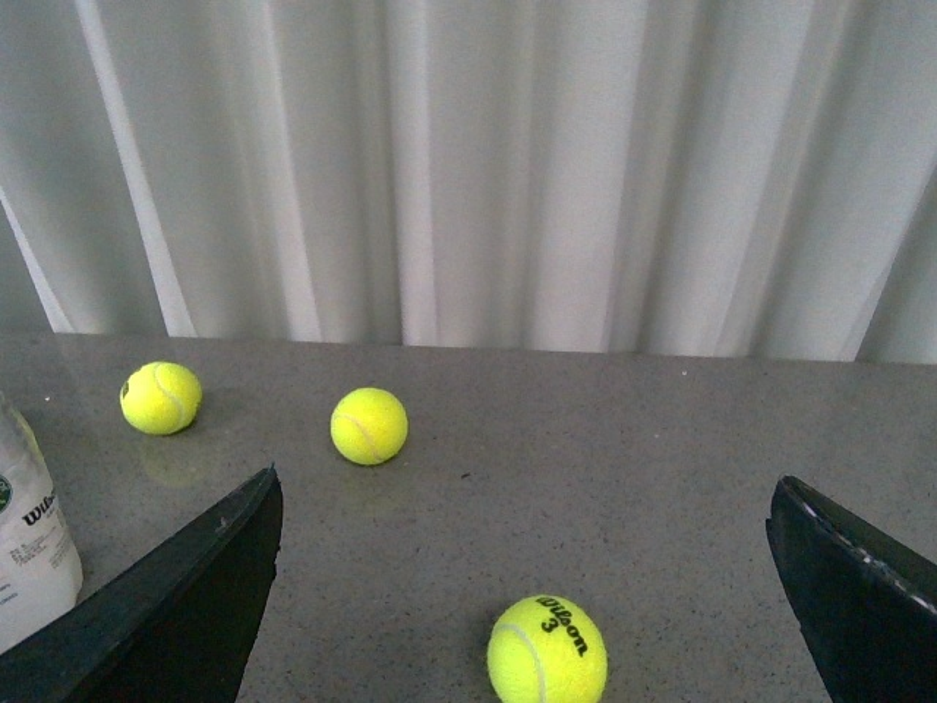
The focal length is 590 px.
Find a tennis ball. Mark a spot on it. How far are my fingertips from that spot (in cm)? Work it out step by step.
Where the fingertips would meet: pixel (514, 489), depth: about 10.0 cm
Tennis ball: pixel (548, 658), depth: about 30.7 cm
Ahead = object depth - fingertip depth = 30.7 - 10.0 = 20.7 cm
Right of the fingertips: about 3.4 cm
Down from the fingertips: about 13.6 cm
Straight-line distance = sqrt(ahead^2 + right^2 + down^2) = sqrt(20.7^2 + 3.4^2 + 13.6^2) = 25.0 cm
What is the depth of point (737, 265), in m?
0.654
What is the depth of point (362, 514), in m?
0.469
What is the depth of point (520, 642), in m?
0.318
